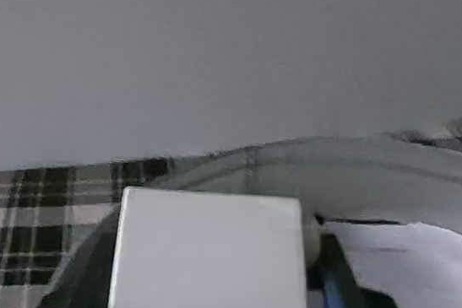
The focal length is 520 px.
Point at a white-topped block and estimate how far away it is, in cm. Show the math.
Position in the image: (210, 271)
Endpoints: (112, 273), (305, 286)
Span in pixels = sqrt((305 - 112)**2 + (286 - 273)**2) = 193 px
Real span ~ 3.7 cm
Distance = focal length * real span / span in pixels = 520 * 3.7 / 193 = 10.0 cm
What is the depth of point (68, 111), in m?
0.34
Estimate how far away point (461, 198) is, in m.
0.27
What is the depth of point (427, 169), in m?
0.27
